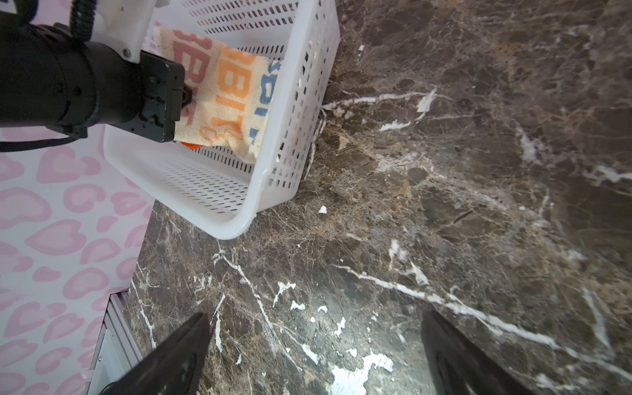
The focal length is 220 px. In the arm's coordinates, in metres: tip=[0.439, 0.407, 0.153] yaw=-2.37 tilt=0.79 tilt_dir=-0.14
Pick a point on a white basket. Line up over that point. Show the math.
White basket: pixel (239, 219)
Spot straight below the gripper: (388, 270)
Gap right in the image ≈ -0.083 m
Gap up in the image ≈ 0.046 m
Image right, in the arm's axes = (cos(yaw), sin(yaw)) = (cos(-2.37), sin(-2.37)) = (-0.717, -0.697)
Image up, in the arm's axes = (-sin(yaw), cos(yaw)) = (0.697, -0.717)
Move = gap right · image right + gap up · image up = -0.083 · (-0.717, -0.697) + 0.046 · (0.697, -0.717) = (0.092, 0.025) m
Target = tip + move = (0.439, 0.407) + (0.092, 0.025) = (0.531, 0.432) m
Distance to move = √(0.092² + 0.025²) = 0.095 m
Lined up to begin with (within 0.02 m)? 0.095 ≥ 0.02, so no
